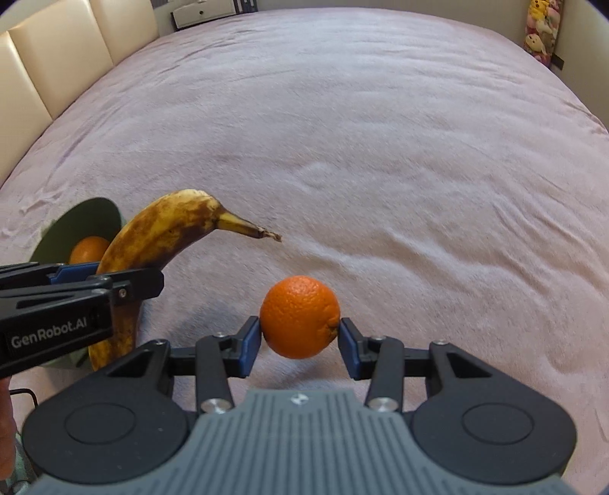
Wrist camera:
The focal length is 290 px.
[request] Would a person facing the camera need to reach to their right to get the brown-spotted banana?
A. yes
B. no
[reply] A
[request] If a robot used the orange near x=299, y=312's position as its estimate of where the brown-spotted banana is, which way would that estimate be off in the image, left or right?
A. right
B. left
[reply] A
